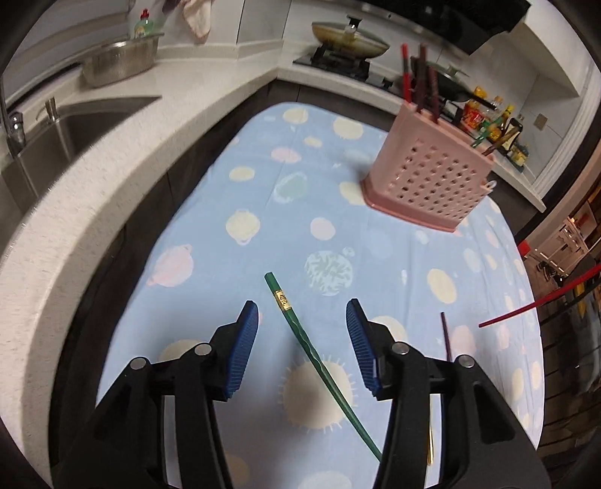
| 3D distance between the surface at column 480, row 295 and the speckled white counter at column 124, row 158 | 0.492 m |
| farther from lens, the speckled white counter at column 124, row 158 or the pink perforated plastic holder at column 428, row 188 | the pink perforated plastic holder |
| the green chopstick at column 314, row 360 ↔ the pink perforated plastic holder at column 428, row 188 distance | 0.248 m |
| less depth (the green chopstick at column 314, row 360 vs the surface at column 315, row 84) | the green chopstick at column 314, row 360 |
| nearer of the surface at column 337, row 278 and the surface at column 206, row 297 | the surface at column 206, row 297 |
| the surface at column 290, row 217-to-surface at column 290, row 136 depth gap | 0.113 m |
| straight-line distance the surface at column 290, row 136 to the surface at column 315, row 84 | 0.338 m |
